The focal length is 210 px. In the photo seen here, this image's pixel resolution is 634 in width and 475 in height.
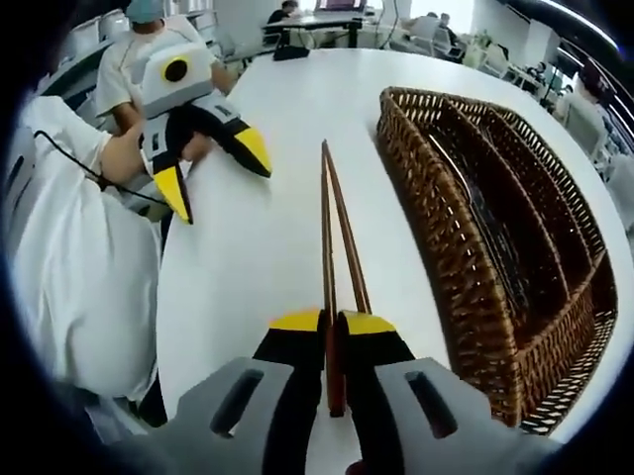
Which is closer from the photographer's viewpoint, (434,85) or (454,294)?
(454,294)

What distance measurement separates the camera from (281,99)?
276 millimetres

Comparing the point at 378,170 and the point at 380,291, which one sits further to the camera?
the point at 378,170

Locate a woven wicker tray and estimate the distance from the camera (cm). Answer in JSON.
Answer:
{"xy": [437, 246], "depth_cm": 13.3}

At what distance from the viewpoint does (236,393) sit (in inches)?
1.74

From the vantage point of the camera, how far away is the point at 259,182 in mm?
183

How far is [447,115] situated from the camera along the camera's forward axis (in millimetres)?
190

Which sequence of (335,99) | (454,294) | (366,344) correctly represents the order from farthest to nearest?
1. (335,99)
2. (454,294)
3. (366,344)

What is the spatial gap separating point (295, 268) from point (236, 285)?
45 millimetres

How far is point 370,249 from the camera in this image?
15.0cm

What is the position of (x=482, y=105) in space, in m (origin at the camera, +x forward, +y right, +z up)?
(0.186, 0.203, 0.154)

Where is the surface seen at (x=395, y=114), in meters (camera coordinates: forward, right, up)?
(0.164, 0.061, 0.098)

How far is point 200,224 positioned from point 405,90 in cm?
24.0

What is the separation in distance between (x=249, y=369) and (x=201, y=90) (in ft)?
0.757

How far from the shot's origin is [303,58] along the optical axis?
42.0cm

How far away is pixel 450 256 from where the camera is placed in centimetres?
11.9

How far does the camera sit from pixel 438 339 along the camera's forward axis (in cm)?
11.3

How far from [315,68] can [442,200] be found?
1.346ft
